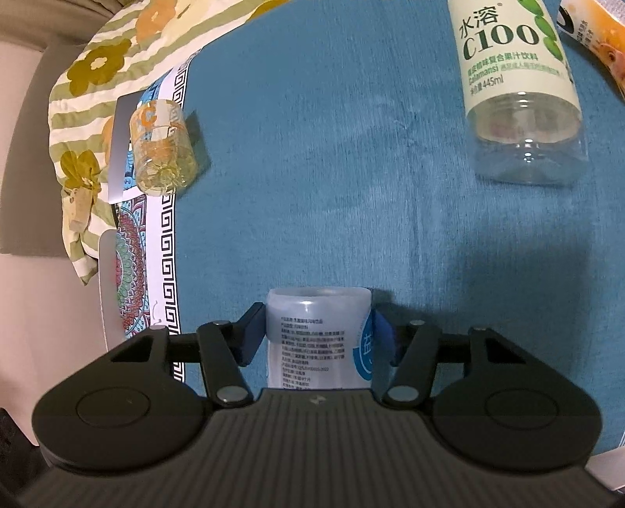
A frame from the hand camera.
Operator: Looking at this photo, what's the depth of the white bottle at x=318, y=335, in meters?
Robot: Depth: 0.114 m.
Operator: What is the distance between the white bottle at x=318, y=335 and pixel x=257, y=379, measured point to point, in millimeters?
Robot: It's about 126 mm.
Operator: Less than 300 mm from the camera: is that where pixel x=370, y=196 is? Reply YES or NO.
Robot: YES
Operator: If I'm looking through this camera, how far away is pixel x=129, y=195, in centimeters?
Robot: About 31.9 cm.
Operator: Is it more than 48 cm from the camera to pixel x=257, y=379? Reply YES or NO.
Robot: NO
